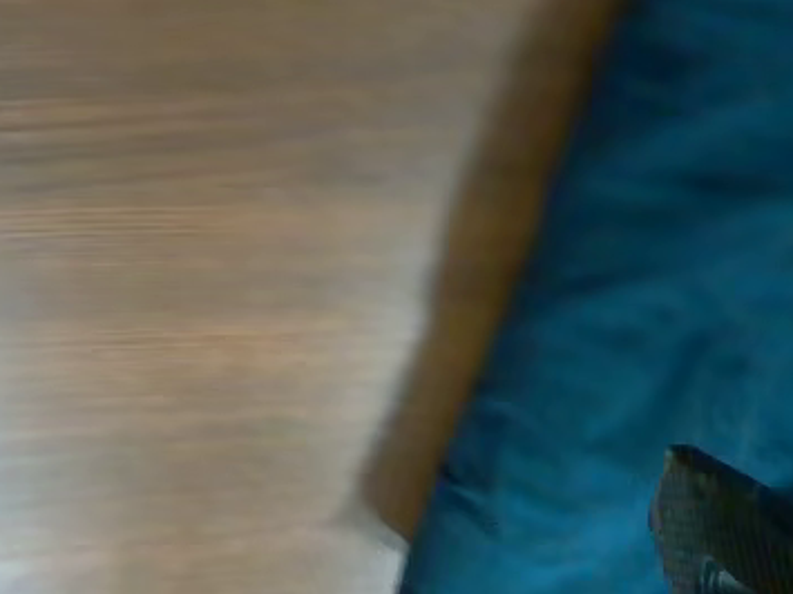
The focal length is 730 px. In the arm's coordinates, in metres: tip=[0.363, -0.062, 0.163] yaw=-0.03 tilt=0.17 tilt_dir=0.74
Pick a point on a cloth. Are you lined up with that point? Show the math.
Cloth: pixel (765, 311)
Going straight down, the gripper lands at: (245, 164)
Gap right in the picture ≈ 0.192 m
Gap up in the picture ≈ -0.053 m
Picture right, in the arm's axes = (cos(yaw), sin(yaw)) = (cos(-0.03), sin(-0.03)) = (1.000, -0.030)
Picture up, in the arm's axes = (-sin(yaw), cos(yaw)) = (0.030, 1.000)
Move = gap right × picture right + gap up × picture up = 0.192 × (1.000, -0.030) + (-0.053) × (0.030, 1.000) = (0.190, -0.059) m
New position = tip + move = (0.363, -0.062) + (0.190, -0.059) = (0.553, -0.121) m
Length of the move = √(0.190² + (-0.059)²) = 0.199 m
Lined up (within 0.02 m)? 0.199 ≥ 0.02, so no
